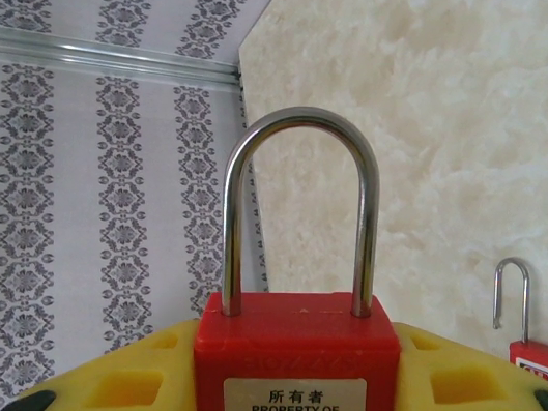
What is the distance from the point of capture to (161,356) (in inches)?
2.98

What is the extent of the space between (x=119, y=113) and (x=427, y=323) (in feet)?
1.90

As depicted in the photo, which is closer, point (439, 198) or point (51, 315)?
point (439, 198)

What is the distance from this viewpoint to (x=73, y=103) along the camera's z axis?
2.167 ft

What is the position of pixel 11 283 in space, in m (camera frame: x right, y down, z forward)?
(-0.360, 0.107, 0.562)

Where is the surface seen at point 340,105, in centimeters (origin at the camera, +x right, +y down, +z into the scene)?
(7.9, -12.0, 48.3)

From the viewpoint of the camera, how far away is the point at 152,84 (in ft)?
2.42

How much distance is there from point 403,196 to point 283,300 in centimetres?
33.5

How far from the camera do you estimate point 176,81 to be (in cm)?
75.8

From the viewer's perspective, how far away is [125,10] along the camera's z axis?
613 millimetres

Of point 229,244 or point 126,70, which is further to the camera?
point 126,70

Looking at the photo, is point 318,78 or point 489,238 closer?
point 489,238

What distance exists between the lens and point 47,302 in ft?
1.89

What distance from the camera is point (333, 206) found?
1.646 feet

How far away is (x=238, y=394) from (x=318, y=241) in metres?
0.46

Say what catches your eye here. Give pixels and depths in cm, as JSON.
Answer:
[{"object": "red padlock", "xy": [295, 356], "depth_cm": 7.5}]

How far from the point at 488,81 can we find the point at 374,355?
1.027 ft

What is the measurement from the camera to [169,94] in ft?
2.46
